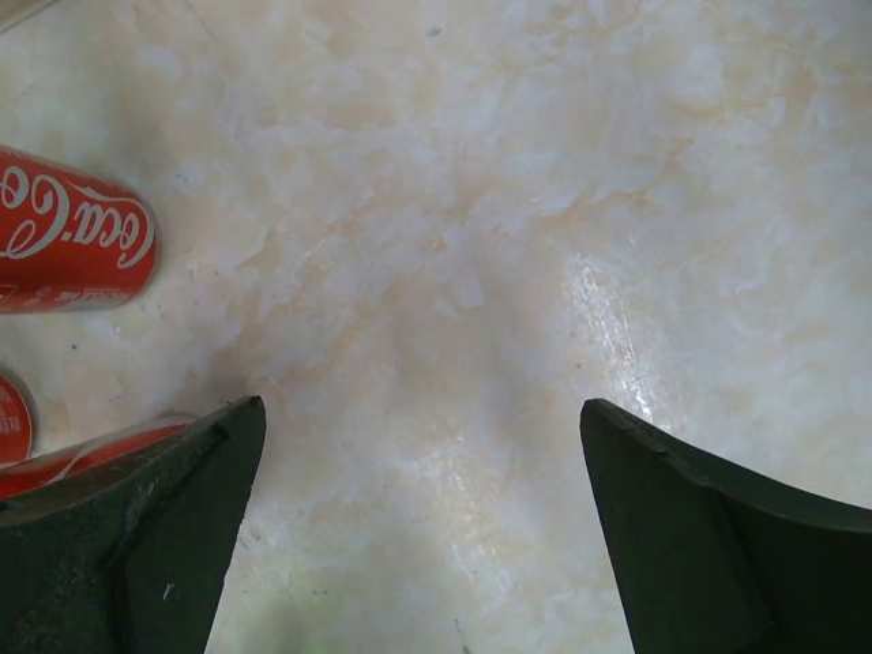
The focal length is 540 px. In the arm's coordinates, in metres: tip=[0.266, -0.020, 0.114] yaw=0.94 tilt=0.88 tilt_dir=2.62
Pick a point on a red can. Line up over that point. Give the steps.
Red can: at (76, 232)
Going straight down, the gripper lands at: (454, 373)
Offset right in the image ≈ -0.141 m
Offset up in the image ≈ 0.058 m
Image right, in the arm's axes = (cos(yaw), sin(yaw)) = (cos(0.94), sin(0.94)) = (0.590, 0.808)
Image up, in the arm's axes = (-sin(yaw), cos(yaw)) = (-0.808, 0.590)
Move = offset right * image right + offset up * image up = -0.141 * (0.590, 0.808) + 0.058 * (-0.808, 0.590) = (-0.130, -0.080) m
New position = tip + move = (0.266, -0.020) + (-0.130, -0.080) = (0.136, -0.100) m
Distance to move = sqrt((-0.130)^2 + (-0.080)^2) = 0.153 m
Already lined up (within 0.02 m)? 0.153 >= 0.02, so no
